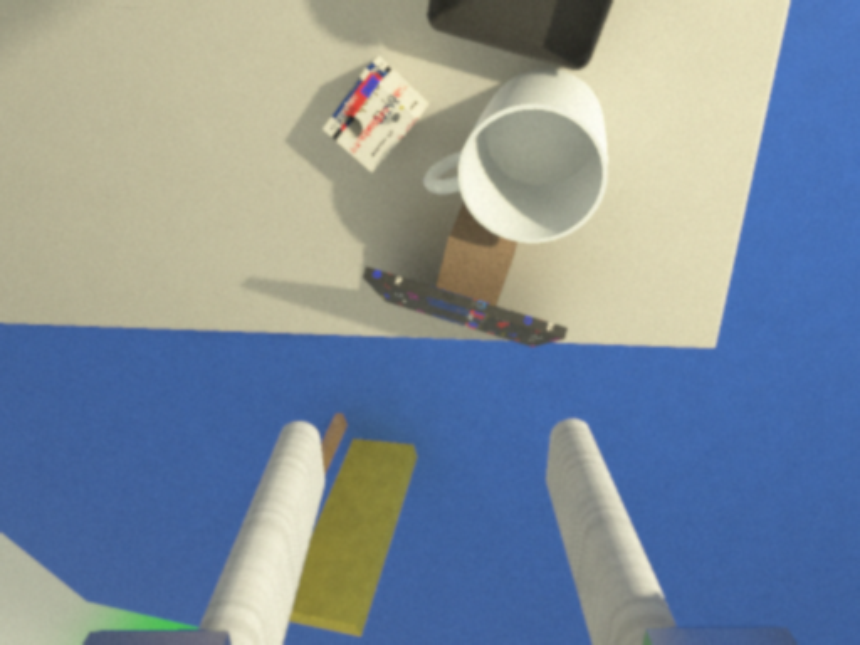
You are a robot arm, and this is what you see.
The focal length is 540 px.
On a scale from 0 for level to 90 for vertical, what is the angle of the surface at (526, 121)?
~0 degrees
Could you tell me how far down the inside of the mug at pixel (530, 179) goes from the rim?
~3.2 inches
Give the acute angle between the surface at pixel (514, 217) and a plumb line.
~1 degree
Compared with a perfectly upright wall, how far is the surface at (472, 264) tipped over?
~90 degrees
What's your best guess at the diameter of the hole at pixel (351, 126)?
~0.7 inches
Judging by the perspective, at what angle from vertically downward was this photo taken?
~43 degrees
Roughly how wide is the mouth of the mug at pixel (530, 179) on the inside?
~3.6 inches
